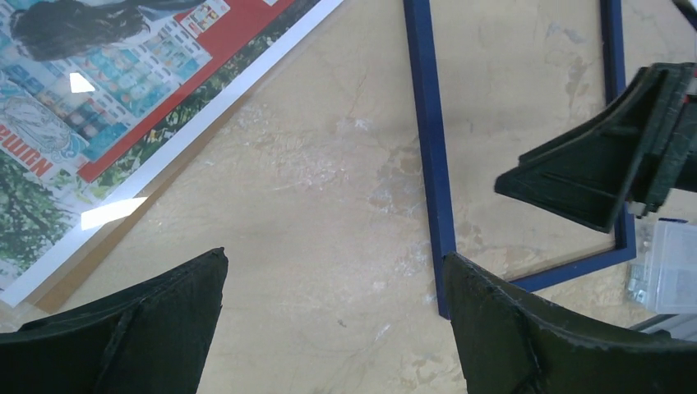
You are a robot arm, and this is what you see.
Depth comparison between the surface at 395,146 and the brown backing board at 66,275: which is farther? the surface at 395,146
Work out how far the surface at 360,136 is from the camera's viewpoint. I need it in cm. approx. 36.8 centimeters
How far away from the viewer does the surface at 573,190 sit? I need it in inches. approx. 9.2 inches
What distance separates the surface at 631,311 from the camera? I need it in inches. approx. 21.6 inches
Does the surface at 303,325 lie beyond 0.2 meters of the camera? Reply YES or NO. YES
